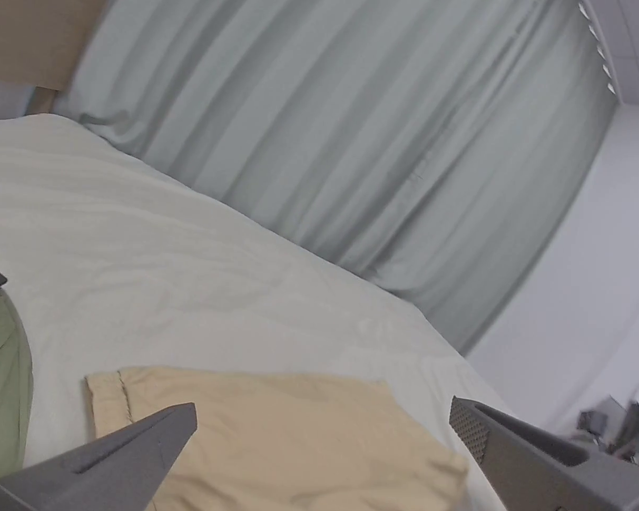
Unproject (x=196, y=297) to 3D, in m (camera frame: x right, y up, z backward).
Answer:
(-0.191, -0.064, -0.400)

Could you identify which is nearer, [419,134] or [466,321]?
[419,134]

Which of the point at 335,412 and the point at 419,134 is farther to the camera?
the point at 419,134

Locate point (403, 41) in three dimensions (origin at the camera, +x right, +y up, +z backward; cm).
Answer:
(34.8, 89.9, -94.8)

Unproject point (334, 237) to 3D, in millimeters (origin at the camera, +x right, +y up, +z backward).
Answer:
(69, 83, -1283)

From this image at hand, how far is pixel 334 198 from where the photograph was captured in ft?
3.915

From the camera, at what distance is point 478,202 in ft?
4.480

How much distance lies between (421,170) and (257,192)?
73.5 centimetres

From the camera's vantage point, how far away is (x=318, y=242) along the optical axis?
127.0cm

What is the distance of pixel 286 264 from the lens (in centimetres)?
84.0

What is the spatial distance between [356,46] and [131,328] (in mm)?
1166

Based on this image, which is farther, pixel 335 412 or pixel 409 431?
pixel 409 431

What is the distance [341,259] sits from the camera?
1312 millimetres

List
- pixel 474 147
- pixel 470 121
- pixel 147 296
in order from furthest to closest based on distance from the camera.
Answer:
pixel 474 147, pixel 470 121, pixel 147 296

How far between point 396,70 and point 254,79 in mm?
581

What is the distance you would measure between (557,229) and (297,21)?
7.016 feet

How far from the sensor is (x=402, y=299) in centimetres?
149.8

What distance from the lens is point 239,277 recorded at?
559mm

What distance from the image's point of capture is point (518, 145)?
128.4 centimetres

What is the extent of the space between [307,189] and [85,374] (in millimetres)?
1028

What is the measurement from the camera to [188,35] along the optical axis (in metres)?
0.742

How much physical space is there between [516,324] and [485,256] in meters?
0.641

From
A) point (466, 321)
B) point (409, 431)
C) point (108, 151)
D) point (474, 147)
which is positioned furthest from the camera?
point (466, 321)
